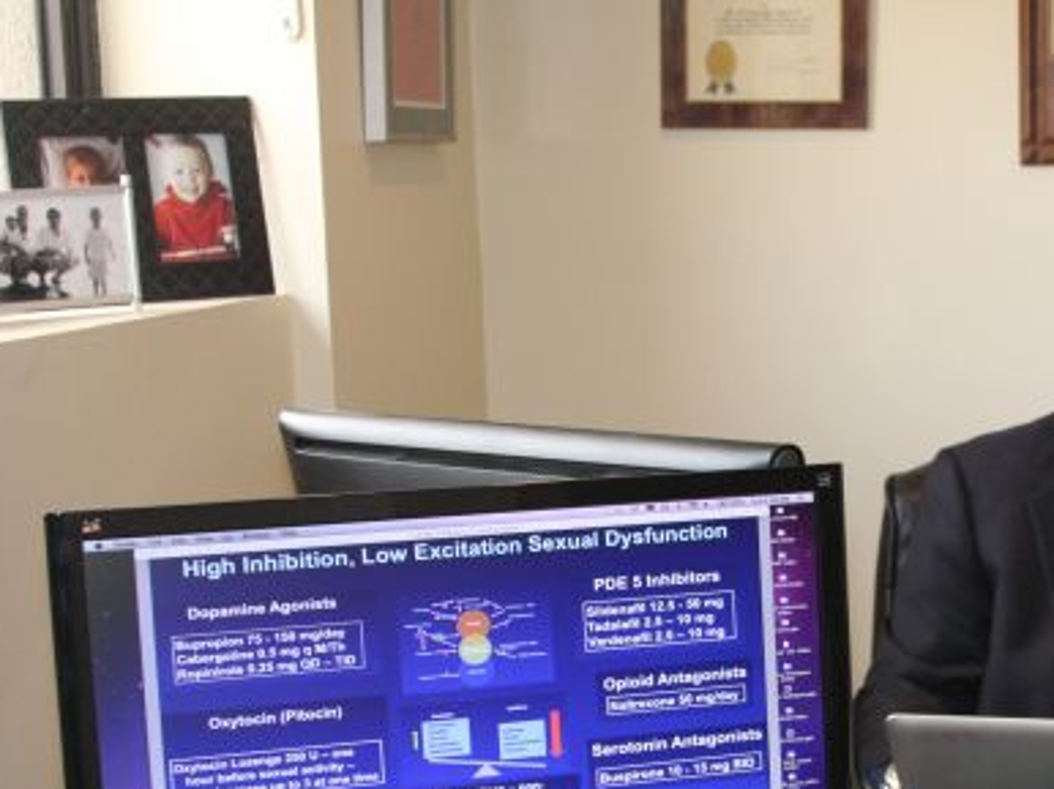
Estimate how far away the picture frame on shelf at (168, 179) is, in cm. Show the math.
Opposite edges: (9, 185), (261, 185)
True size ≈ 31.5 cm
Size in pixels = 261 - 9 = 252 px
Focal length ≈ 2170 px
Depth = focal length * true size / size in pixels = 2170 * 31.5 / 252 = 271.2 cm
